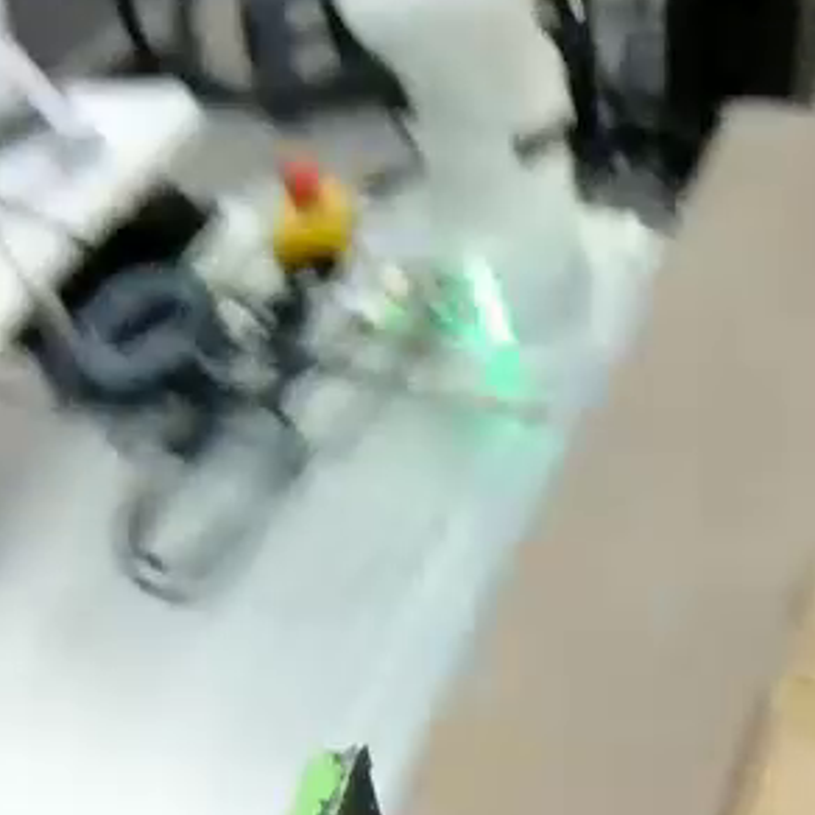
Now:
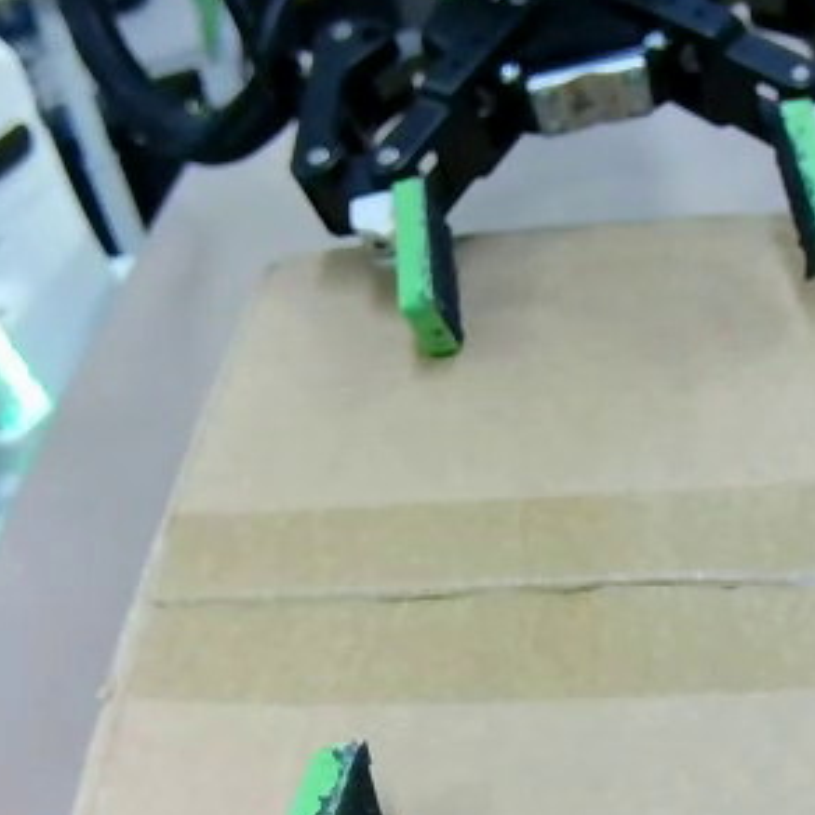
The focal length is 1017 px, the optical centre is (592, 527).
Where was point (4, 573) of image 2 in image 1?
[565, 538]
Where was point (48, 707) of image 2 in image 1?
[616, 667]
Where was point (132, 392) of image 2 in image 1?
[670, 402]
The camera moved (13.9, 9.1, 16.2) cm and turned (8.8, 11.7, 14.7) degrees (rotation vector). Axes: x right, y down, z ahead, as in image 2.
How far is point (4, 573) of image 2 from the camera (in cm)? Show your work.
Match in image 1: (565, 538)
Lens distortion: too large to triangulate
Depth by eye ≈ 39.2 cm
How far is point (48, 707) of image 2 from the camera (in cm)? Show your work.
Match in image 1: (616, 667)
Lens distortion: too large to triangulate
Depth by eye ≈ 33.7 cm
